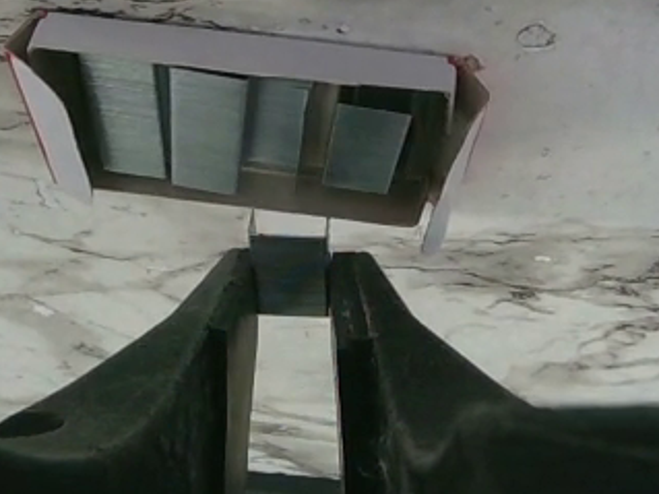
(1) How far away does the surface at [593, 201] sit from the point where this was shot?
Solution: Around 15.8 cm.
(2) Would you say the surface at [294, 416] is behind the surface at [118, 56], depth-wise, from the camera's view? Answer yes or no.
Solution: Yes
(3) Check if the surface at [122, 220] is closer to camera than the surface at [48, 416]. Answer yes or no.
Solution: No
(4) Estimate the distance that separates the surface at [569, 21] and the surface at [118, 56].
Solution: roughly 6.9 cm
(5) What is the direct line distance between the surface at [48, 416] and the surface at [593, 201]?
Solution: That's roughly 11.4 cm.
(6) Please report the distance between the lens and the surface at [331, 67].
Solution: That's 12.5 cm.
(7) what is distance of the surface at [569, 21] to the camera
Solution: It's about 11.8 cm away.
